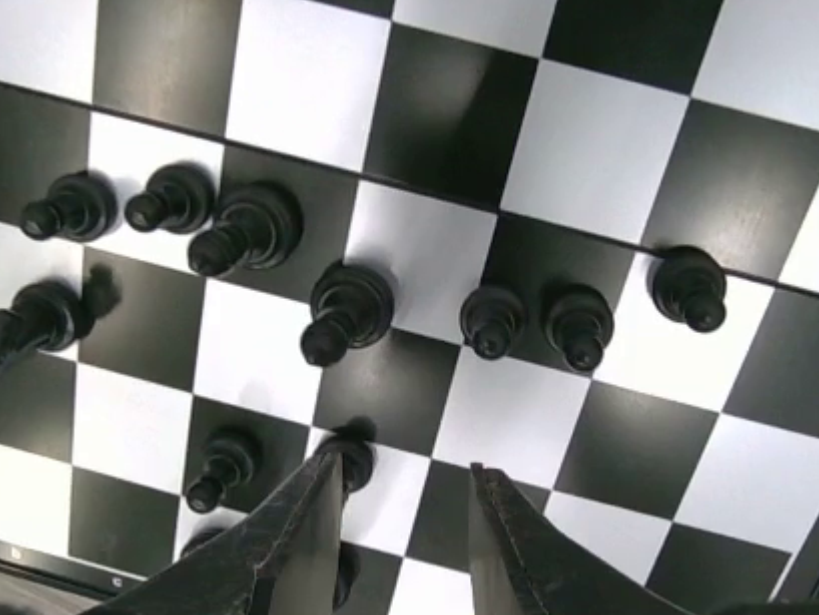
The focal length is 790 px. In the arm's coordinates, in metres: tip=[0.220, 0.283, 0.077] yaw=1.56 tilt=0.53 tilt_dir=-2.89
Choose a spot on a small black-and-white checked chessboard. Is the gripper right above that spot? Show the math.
Small black-and-white checked chessboard: at (521, 97)
Going straight down, the gripper lands at: (432, 396)
Offset right in the picture ≈ 0.018 m
Offset up in the picture ≈ 0.068 m
Picture right, in the arm's axes = (cos(yaw), sin(yaw)) = (cos(1.56), sin(1.56)) = (0.011, 1.000)
Picture up, in the arm's axes = (-sin(yaw), cos(yaw)) = (-1.000, 0.011)
Move = offset right × picture right + offset up × picture up = 0.018 × (0.011, 1.000) + 0.068 × (-1.000, 0.011) = (-0.068, 0.019) m
Goal = tip + move = (0.220, 0.283) + (-0.068, 0.019) = (0.152, 0.302) m
Length of the move = √((-0.068)² + 0.019²) = 0.071 m
Lined up (within 0.02 m)? 0.071 ≥ 0.02, so no
